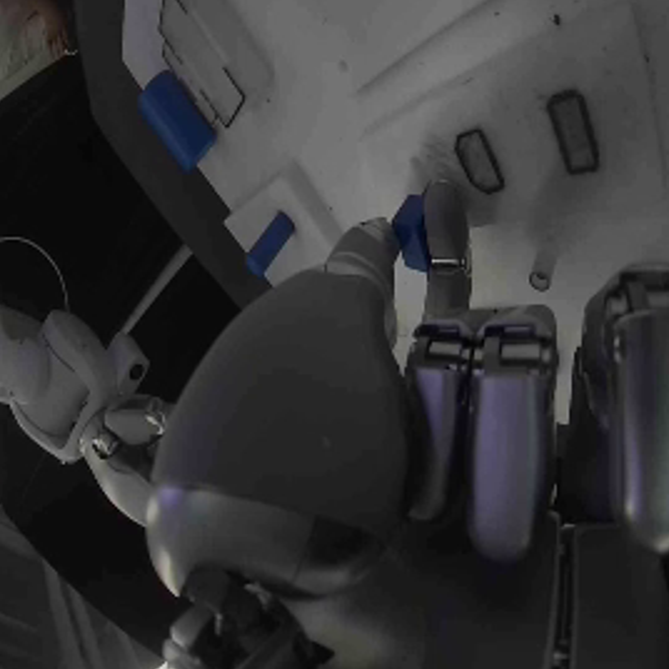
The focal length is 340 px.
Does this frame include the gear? nope
Does the spot at (203,320) sit beyond the 3.2 m mark from the camera? nope
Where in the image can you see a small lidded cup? can't see any small lidded cup
Depth estimate for the spot at (235,106), please. about 0.160 m
Give the pixel coordinates of a small blue peg. (415,233)
